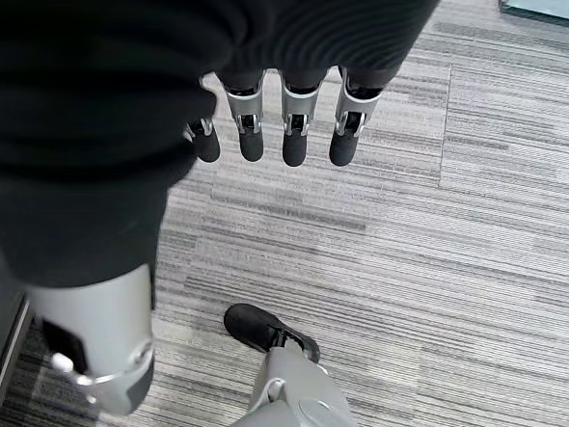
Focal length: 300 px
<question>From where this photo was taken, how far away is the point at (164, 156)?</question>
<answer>Somewhere near 8.5 cm.</answer>
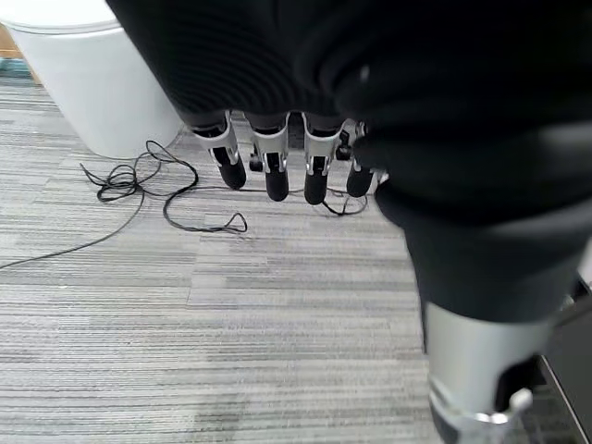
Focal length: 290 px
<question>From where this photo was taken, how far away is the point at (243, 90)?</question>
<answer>Somewhere near 6.9 cm.</answer>
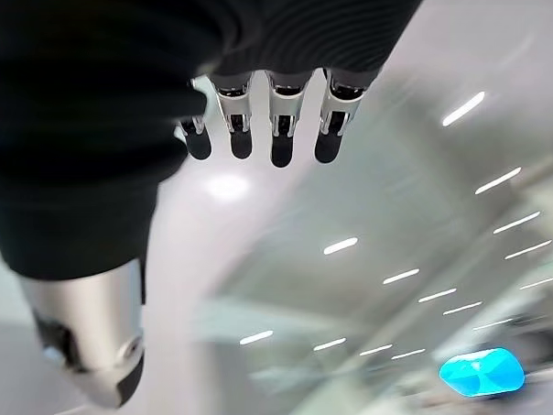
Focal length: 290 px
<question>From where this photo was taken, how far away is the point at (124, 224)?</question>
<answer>Somewhere near 6.2 cm.</answer>
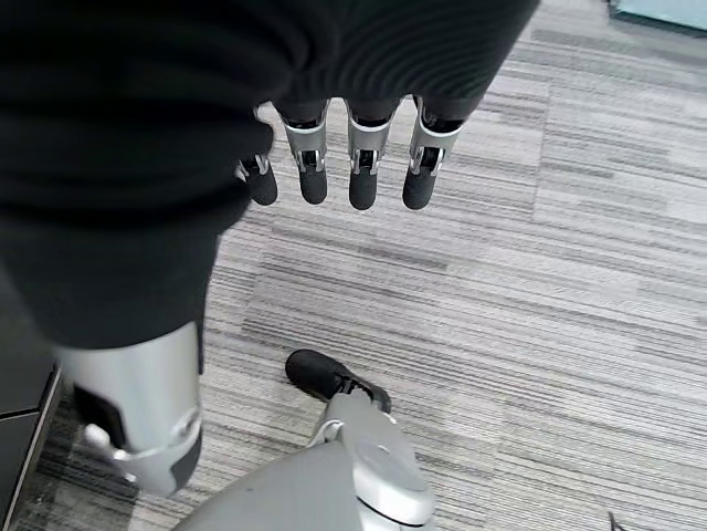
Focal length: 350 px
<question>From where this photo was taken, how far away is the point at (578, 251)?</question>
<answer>Somewhere near 59.2 cm.</answer>
